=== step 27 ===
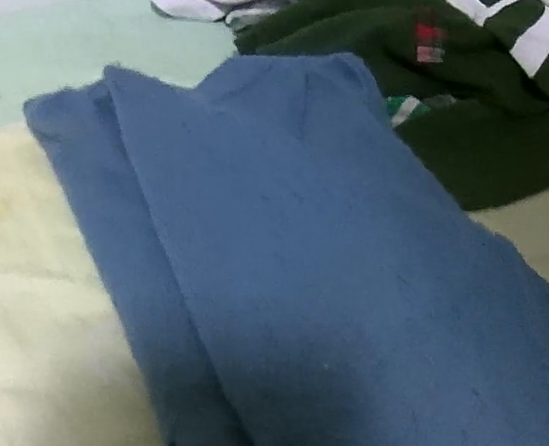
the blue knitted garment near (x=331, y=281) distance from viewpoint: 7.5 in
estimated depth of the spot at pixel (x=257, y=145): 10.1 in
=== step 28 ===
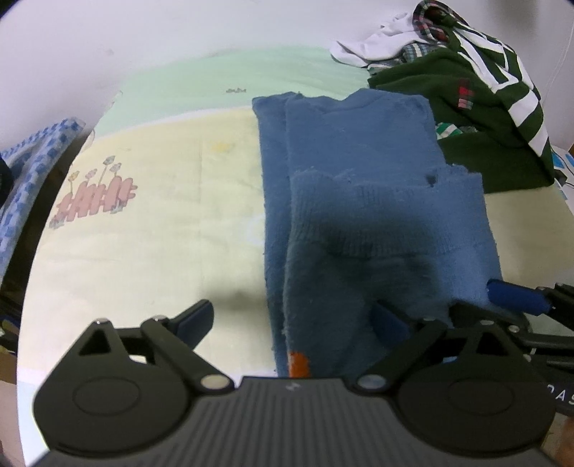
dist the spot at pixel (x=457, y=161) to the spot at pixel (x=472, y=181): 5.3 in
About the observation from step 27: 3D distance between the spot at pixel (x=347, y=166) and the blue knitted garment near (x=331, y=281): 4.6 in
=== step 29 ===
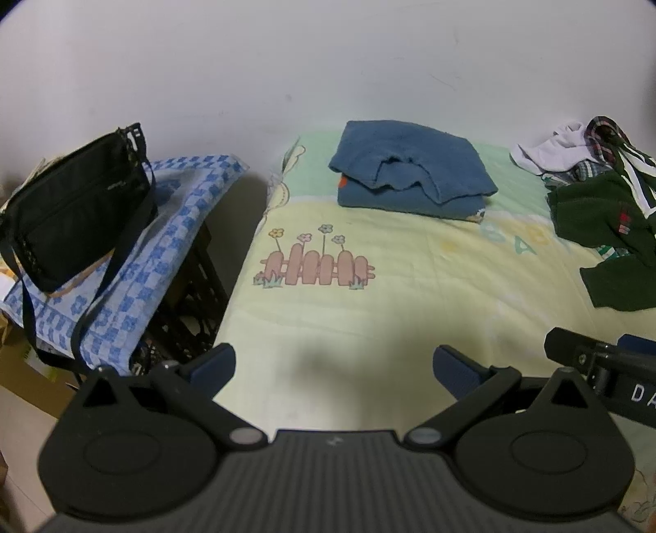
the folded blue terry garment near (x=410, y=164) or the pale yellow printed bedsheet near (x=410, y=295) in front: The pale yellow printed bedsheet
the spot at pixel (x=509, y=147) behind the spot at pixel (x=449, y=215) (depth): 6.1 in
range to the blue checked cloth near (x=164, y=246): 14.8 in
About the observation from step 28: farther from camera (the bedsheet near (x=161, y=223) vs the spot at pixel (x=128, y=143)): The spot at pixel (x=128, y=143)
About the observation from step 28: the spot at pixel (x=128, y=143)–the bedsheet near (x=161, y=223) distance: 6.2 in
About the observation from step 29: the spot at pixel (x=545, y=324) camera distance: 11.3 in
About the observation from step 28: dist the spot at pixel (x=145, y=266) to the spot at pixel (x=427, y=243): 8.3 in
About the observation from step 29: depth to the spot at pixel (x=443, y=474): 1.8 in
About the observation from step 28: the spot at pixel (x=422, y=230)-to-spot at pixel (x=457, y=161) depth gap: 4.5 in
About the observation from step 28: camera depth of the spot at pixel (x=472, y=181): 6.4 in
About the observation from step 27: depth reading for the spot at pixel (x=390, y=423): 6.0 in
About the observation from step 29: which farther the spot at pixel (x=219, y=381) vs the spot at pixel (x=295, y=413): The spot at pixel (x=295, y=413)
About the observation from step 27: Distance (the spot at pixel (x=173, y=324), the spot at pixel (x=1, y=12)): 16.8 in
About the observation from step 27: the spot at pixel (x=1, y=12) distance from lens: 18.2 in
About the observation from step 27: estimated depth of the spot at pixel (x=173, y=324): 7.9 in
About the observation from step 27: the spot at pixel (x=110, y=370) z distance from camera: 7.8 in
